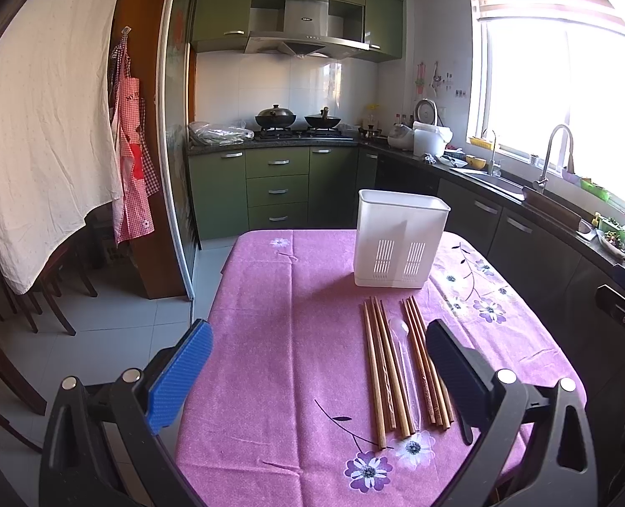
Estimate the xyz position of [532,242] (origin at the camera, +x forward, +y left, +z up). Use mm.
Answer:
(701, -828, 38)

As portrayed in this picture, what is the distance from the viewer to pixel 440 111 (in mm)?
1594

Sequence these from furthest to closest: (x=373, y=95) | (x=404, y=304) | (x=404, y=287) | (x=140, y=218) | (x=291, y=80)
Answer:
1. (x=373, y=95)
2. (x=291, y=80)
3. (x=140, y=218)
4. (x=404, y=287)
5. (x=404, y=304)

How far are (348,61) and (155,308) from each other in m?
2.618

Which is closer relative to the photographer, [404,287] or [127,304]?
[404,287]

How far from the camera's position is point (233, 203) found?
1.816 meters

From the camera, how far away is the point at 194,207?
1728mm

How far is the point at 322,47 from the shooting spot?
1585mm

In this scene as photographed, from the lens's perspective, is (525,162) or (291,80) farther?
(291,80)

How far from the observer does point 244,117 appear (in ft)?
6.386

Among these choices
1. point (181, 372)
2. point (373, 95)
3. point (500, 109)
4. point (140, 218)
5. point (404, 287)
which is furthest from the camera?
point (373, 95)

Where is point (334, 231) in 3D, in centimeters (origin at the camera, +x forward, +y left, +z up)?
(63.1, -5.4, 5.4)

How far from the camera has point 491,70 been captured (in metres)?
1.132

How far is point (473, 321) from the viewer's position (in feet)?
1.190

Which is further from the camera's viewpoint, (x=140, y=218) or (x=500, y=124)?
(x=500, y=124)

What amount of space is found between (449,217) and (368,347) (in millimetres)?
1055

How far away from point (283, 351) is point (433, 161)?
1.311m

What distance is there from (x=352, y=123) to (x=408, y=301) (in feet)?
7.665

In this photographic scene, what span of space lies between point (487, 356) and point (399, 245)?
22.9cm

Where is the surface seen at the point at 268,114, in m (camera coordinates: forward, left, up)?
(1.710, 0.337, 1.040)

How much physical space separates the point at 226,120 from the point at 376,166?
1.319 m

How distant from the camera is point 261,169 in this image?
174.4cm

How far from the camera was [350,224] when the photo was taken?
2231 mm
